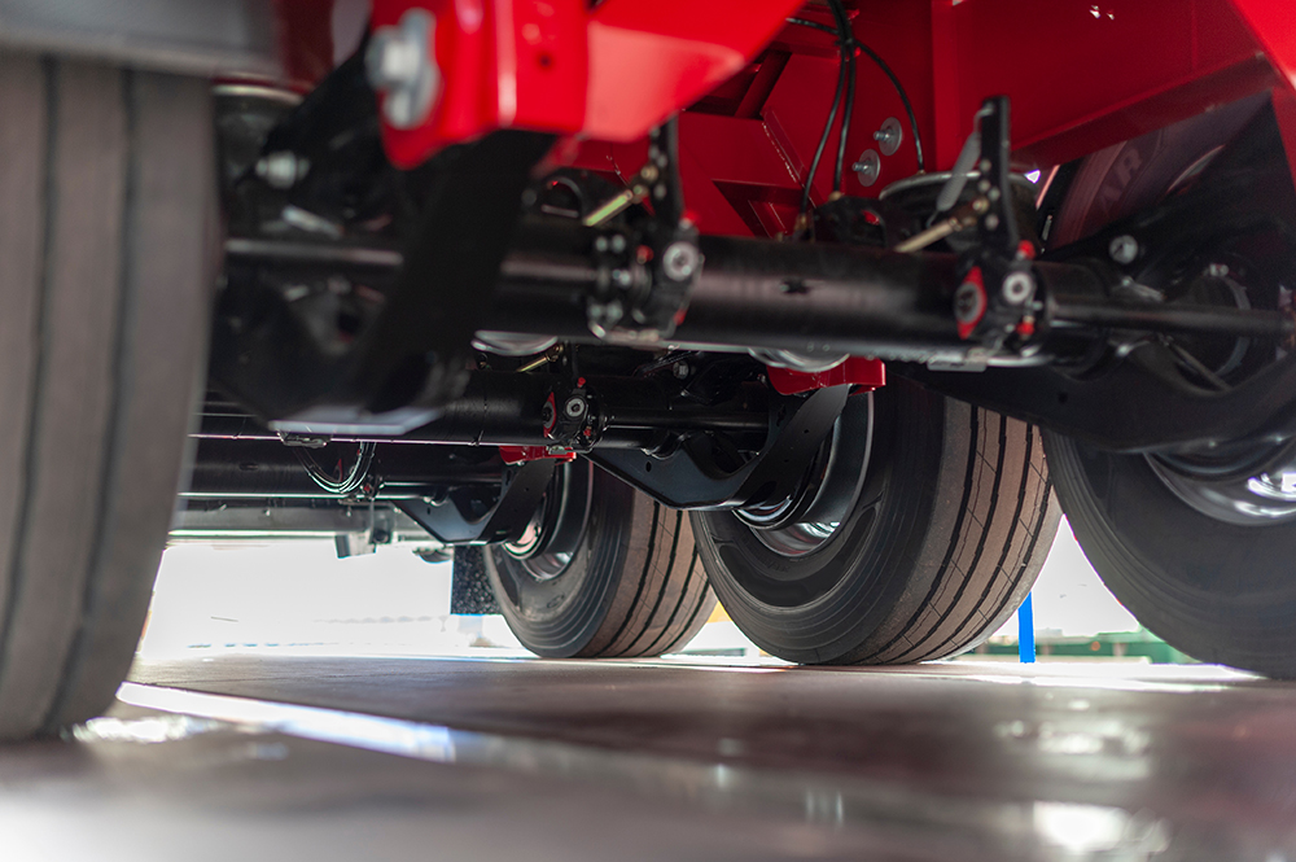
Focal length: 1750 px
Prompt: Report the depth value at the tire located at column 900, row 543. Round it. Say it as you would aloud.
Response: Three hundred seventy-five centimetres

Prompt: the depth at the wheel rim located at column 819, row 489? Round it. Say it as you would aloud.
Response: Three hundred ninety-five centimetres

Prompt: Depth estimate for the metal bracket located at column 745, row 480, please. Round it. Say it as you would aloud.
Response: Three hundred eighty-six centimetres

